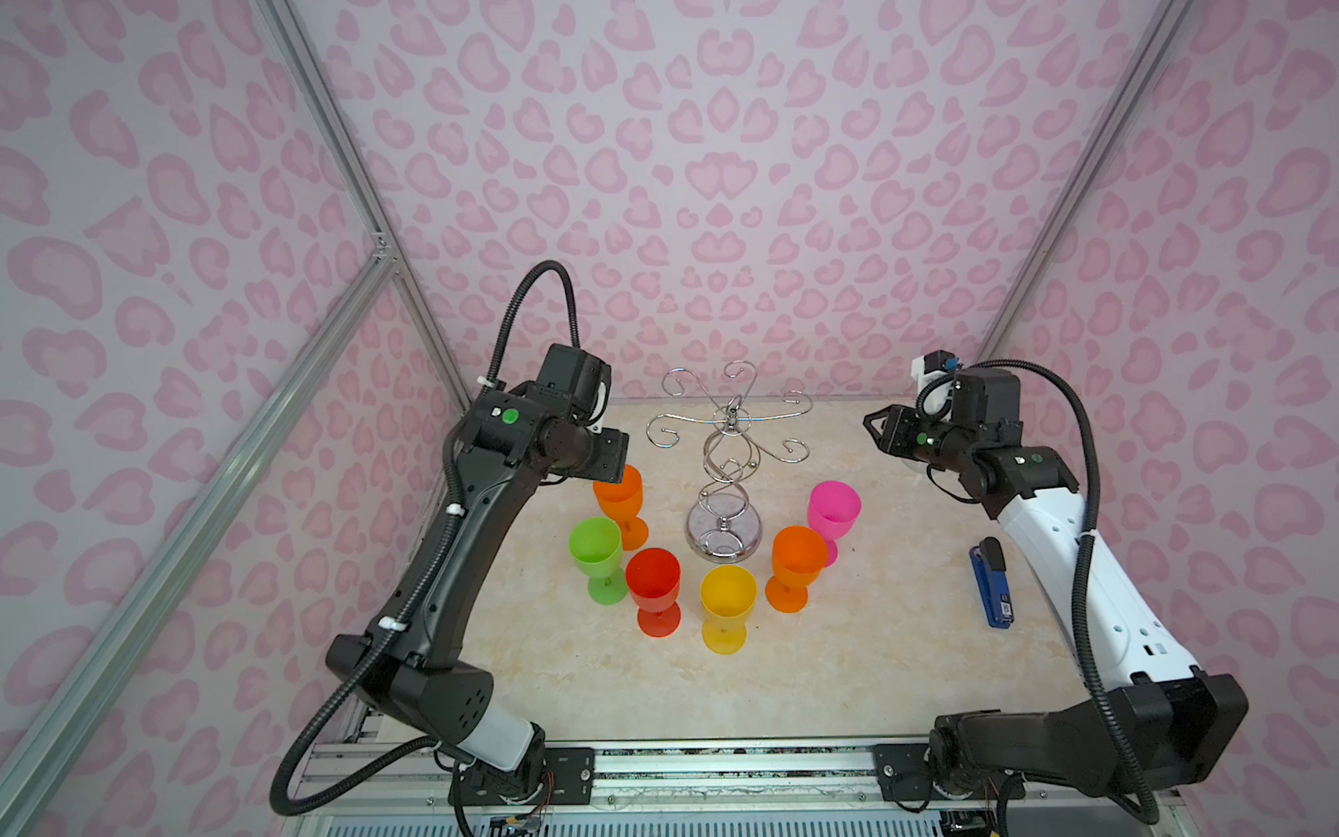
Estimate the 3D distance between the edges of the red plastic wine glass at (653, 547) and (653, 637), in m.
0.19
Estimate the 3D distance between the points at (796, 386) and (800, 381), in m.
0.01
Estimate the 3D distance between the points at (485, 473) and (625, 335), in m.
0.72
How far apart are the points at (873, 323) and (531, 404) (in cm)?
86.0
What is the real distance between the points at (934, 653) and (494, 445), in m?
0.78
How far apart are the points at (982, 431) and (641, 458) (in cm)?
69.2
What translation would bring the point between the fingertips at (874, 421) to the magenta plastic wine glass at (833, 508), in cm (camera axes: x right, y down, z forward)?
-3.0, 14.4, 11.3
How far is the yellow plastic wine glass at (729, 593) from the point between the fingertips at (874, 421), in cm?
34.4
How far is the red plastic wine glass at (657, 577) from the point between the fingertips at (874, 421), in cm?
40.3
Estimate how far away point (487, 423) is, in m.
0.47
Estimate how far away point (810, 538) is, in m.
0.81
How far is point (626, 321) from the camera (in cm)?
110.1
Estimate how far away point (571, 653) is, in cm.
86.7
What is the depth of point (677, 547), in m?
0.99
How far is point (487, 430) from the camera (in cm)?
47.1
